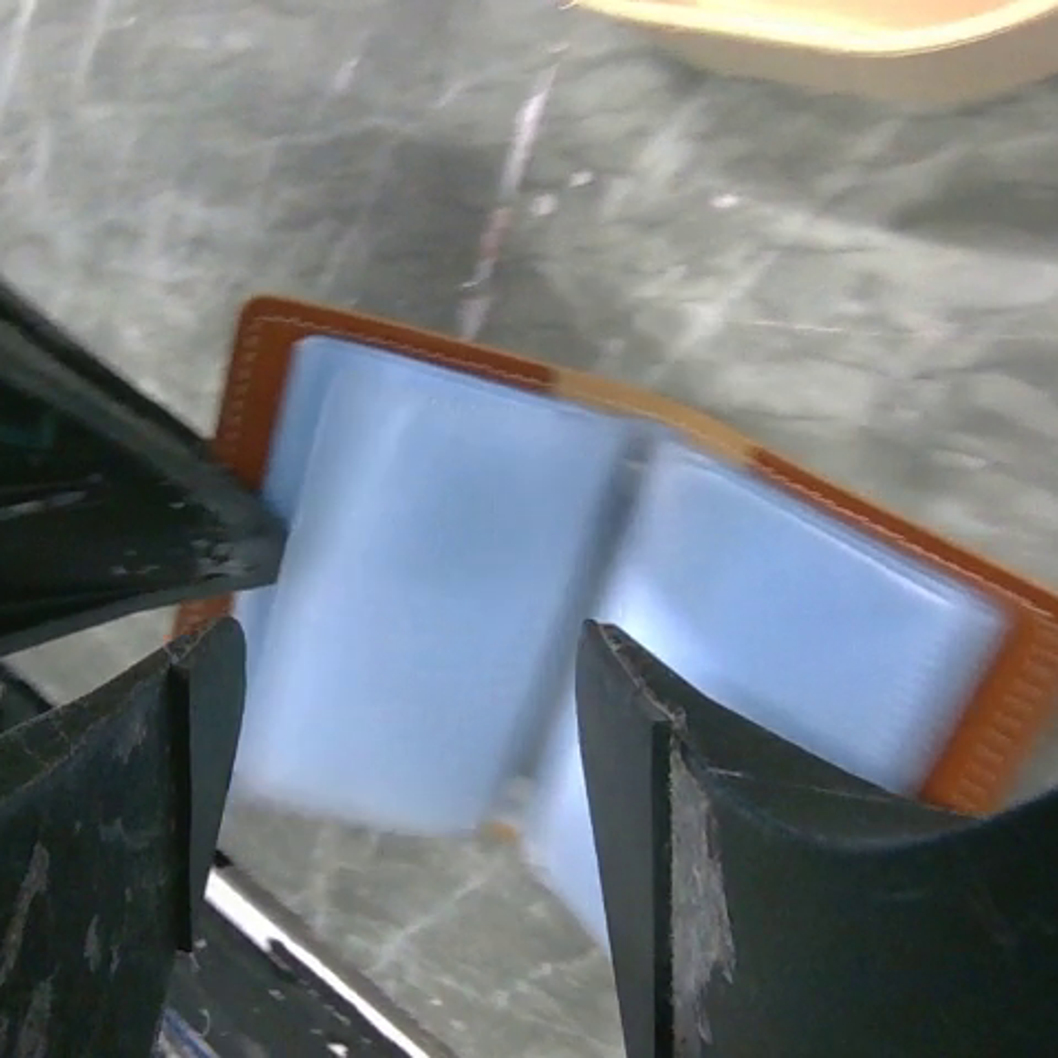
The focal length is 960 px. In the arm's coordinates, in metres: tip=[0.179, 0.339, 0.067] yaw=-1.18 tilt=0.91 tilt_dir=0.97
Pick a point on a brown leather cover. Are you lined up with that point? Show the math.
Brown leather cover: pixel (1028, 677)
Where the gripper would land, going straight down: (528, 600)
Gap right in the picture ≈ 0.081 m
Gap up in the picture ≈ -0.004 m
Picture right, in the arm's axes = (cos(yaw), sin(yaw)) = (cos(-1.18), sin(-1.18)) = (0.381, -0.925)
Picture up, in the arm's axes = (-sin(yaw), cos(yaw)) = (0.925, 0.381)
Move = gap right × picture right + gap up × picture up = 0.081 × (0.381, -0.925) + (-0.004) × (0.925, 0.381) = (0.027, -0.076) m
New position = tip + move = (0.179, 0.339) + (0.027, -0.076) = (0.206, 0.263) m
Length of the move = √(0.027² + (-0.076)²) = 0.081 m
Lined up (within 0.02 m)? 0.081 ≥ 0.02, so no
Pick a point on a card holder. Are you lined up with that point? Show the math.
Card holder: pixel (508, 497)
Where the gripper would land, going straight down: (528, 600)
Gap right in the picture ≈ -0.001 m
Gap up in the picture ≈ 0.020 m
Picture right, in the arm's axes = (cos(yaw), sin(yaw)) = (cos(-1.18), sin(-1.18)) = (0.381, -0.925)
Picture up, in the arm's axes = (-sin(yaw), cos(yaw)) = (0.925, 0.381)
Move = gap right × picture right + gap up × picture up = -0.001 × (0.381, -0.925) + 0.020 × (0.925, 0.381) = (0.018, 0.009) m
New position = tip + move = (0.179, 0.339) + (0.018, 0.009) = (0.197, 0.348) m
Length of the move = √(0.018² + 0.009²) = 0.02012 m
Lined up (within 0.02 m)? 0.02012 ≥ 0.02, so no
